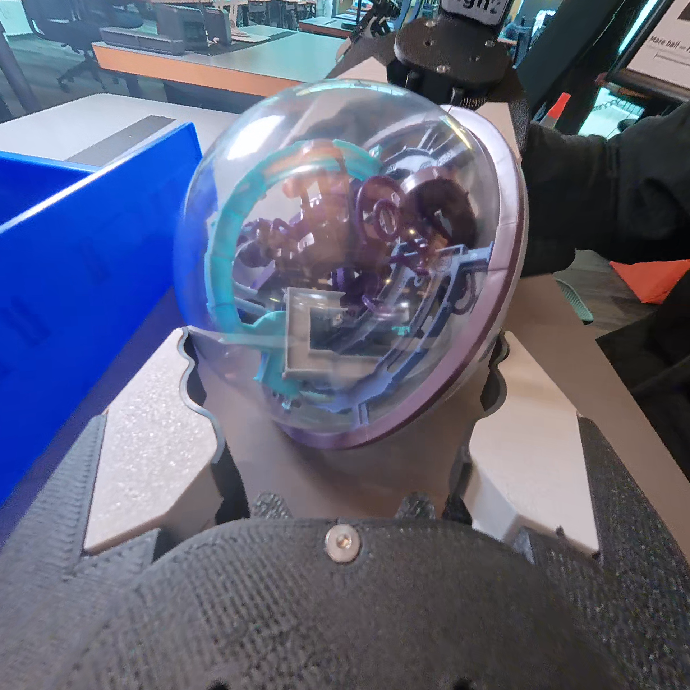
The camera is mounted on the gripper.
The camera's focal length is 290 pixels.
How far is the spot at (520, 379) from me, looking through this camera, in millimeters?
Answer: 94 mm
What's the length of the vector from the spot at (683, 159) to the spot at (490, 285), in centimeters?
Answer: 34.7 cm
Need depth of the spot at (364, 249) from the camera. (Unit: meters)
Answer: 0.102 m
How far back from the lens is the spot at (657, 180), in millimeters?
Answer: 276 mm
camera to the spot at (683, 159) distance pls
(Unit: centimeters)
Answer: 26.2 cm
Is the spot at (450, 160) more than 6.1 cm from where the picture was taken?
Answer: yes
